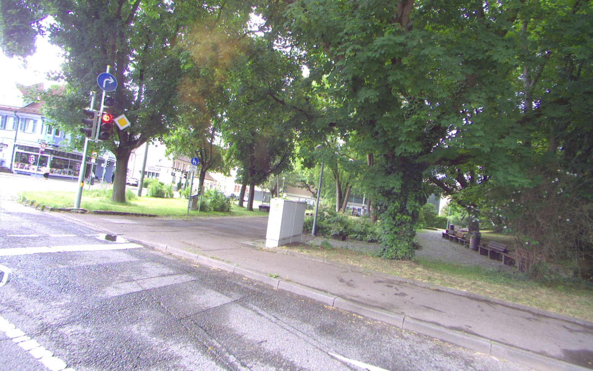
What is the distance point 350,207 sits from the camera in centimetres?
6927

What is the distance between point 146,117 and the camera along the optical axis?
14510mm

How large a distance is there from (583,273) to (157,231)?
12.5 meters

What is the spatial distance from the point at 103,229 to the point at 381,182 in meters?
7.49

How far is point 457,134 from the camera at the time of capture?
20.7 ft

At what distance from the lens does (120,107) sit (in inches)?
595

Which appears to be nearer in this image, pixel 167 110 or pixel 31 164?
pixel 167 110

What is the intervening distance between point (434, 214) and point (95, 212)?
1635 inches

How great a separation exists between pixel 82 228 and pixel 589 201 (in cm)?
1272

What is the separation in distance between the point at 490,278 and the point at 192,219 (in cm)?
1223

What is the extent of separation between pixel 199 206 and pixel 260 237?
733 cm

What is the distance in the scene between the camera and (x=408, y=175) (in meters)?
8.43

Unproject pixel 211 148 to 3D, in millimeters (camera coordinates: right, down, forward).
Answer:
(-8610, -4322, 30429)

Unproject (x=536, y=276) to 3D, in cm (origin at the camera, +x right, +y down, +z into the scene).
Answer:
(614, 204, 785)

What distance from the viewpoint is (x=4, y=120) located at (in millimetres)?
37072

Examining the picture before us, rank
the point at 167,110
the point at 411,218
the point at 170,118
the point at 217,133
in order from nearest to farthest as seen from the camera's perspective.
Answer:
the point at 411,218, the point at 170,118, the point at 167,110, the point at 217,133

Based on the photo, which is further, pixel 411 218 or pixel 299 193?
pixel 299 193

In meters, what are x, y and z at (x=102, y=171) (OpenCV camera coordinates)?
(-28.97, -3.23, 45.12)

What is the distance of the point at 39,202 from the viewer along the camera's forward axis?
425 inches

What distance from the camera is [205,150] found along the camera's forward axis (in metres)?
30.7

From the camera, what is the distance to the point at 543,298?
20.8 ft

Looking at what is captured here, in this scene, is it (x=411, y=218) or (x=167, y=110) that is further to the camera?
(x=167, y=110)

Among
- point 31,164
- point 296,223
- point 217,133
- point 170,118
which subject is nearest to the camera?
point 296,223
